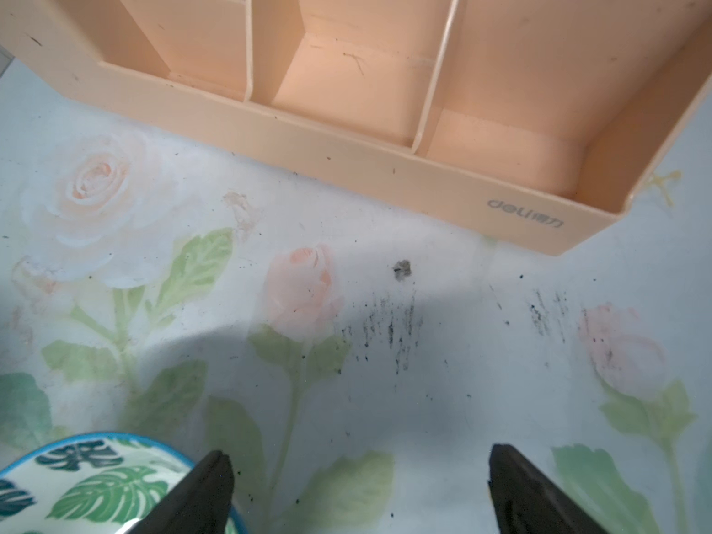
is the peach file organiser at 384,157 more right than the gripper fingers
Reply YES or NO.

YES

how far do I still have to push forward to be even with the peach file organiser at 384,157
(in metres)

~0.083 metres

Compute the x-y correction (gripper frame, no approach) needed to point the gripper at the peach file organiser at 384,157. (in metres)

0.014 metres right and 0.073 metres up

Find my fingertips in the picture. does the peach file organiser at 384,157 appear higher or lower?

higher

